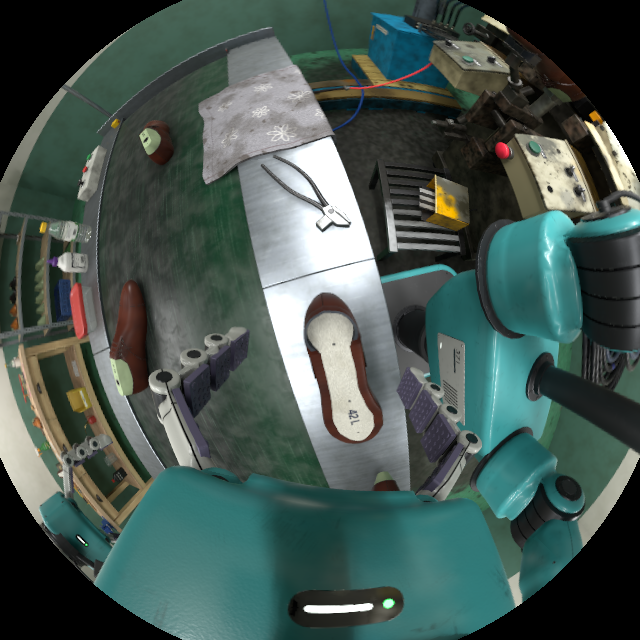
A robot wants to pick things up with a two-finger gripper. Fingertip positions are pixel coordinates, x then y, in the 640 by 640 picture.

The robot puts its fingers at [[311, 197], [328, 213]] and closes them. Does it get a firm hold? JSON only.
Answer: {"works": false, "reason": "finger_hits_object"}

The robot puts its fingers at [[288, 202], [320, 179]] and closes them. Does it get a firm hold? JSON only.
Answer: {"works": true}

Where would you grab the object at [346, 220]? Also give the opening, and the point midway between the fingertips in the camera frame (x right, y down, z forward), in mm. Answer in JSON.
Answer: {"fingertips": [[288, 200], [319, 179]], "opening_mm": 71, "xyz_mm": [-29, -233, 324]}

